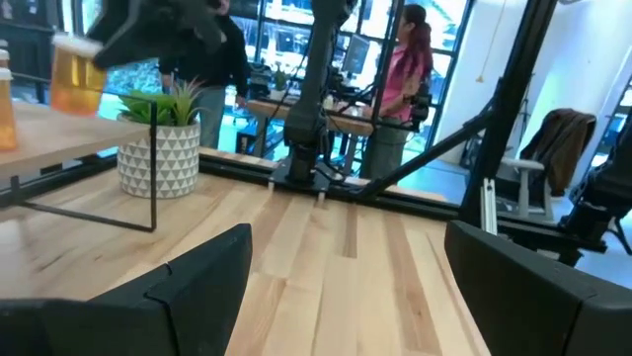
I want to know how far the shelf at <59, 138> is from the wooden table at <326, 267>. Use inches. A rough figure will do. 13
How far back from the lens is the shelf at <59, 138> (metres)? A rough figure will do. 0.30
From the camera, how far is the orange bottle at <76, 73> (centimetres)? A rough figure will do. 29
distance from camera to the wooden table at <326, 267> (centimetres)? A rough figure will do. 44
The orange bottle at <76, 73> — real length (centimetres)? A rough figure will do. 7
